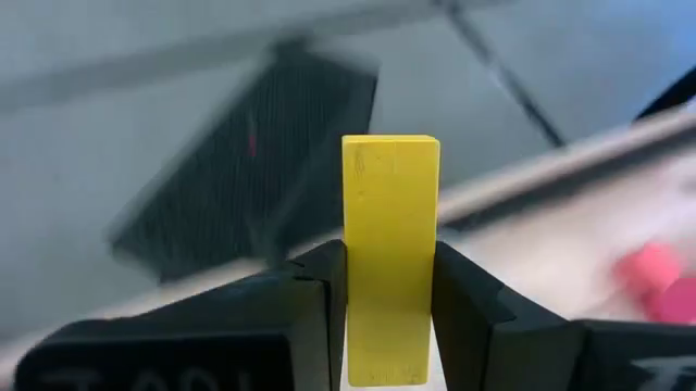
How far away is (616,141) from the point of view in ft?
1.111

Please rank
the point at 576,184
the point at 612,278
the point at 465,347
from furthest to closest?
the point at 576,184
the point at 612,278
the point at 465,347

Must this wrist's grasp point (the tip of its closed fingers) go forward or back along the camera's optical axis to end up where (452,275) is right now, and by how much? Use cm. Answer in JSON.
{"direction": "back", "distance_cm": 3.0}

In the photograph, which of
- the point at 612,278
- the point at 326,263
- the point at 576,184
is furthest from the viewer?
the point at 576,184

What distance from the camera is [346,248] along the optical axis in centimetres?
9.5

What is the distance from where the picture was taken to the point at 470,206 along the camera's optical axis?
29.8 cm

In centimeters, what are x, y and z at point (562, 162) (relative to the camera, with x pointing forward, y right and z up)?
(32.1, 19.4, 3.4)

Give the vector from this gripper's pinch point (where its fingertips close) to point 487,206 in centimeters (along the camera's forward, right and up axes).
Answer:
(19.3, 10.7, 1.2)

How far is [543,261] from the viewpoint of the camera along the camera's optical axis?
11.57 inches

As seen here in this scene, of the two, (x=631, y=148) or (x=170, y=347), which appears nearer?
(x=170, y=347)

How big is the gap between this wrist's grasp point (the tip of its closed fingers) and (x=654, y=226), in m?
0.340

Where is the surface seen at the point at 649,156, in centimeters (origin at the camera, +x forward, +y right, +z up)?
(35.2, 30.1, 4.2)

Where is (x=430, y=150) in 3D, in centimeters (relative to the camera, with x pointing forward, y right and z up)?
(8.9, 2.0, 1.2)

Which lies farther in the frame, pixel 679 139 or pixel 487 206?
pixel 679 139

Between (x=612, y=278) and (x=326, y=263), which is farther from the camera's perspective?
(x=612, y=278)

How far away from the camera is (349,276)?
8.1 centimetres

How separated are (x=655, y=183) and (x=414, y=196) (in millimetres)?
375

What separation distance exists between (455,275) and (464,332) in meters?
0.020

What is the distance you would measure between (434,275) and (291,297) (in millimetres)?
36

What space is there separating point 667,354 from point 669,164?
1.421 ft

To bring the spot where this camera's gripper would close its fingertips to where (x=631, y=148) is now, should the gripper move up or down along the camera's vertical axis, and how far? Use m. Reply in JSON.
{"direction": "up", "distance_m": 0.069}

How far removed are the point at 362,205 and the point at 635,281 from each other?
31.8 centimetres

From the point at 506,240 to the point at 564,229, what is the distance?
0.059 metres

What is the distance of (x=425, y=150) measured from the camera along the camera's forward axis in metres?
0.089

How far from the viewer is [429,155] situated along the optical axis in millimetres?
90

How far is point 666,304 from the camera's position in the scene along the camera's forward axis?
27.7 cm

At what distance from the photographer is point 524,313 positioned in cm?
6.3
